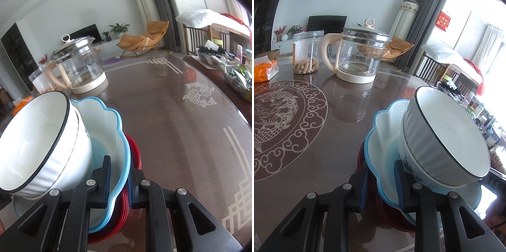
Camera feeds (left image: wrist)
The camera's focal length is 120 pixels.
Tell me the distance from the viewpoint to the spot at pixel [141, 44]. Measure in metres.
roughly 1.412 m
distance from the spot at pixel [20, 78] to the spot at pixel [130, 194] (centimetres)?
roughly 492.4 cm
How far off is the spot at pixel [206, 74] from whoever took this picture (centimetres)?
roughly 42.2 cm
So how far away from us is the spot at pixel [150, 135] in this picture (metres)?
roughly 0.207 m
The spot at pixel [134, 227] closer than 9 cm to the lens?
no
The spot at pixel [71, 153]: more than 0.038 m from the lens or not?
yes
